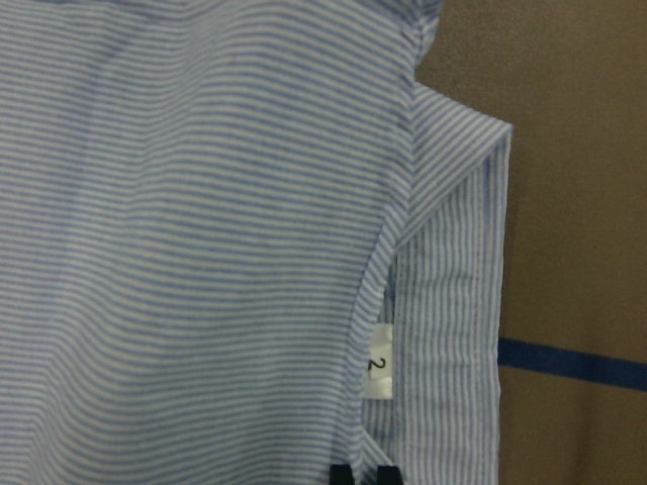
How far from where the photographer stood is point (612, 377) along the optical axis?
0.542 feet

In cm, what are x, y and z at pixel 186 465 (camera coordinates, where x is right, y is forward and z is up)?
(-3.9, 13.1, -6.3)

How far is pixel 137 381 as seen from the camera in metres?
0.123

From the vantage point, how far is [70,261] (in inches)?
5.96

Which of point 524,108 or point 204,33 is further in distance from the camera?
point 524,108

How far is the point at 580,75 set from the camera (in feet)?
0.534

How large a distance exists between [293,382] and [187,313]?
40mm

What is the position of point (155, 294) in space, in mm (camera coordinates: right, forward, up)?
(-45, 123, -14)

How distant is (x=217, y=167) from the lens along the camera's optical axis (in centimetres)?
12.3

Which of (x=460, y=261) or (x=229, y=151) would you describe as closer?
(x=229, y=151)

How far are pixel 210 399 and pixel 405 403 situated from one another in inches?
2.71

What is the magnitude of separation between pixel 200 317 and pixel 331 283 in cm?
4.0

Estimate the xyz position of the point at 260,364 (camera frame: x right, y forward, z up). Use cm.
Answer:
(-1.9, 13.5, -3.6)

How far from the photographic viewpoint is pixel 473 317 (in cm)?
16.2

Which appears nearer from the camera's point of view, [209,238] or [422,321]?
[209,238]

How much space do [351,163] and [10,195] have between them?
11.2 cm

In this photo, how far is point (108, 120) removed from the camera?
0.509ft

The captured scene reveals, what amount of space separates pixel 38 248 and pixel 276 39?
10.2cm

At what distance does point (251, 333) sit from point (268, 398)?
2.2 cm

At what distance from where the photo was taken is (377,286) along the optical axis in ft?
0.484

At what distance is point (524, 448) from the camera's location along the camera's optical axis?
0.164 m
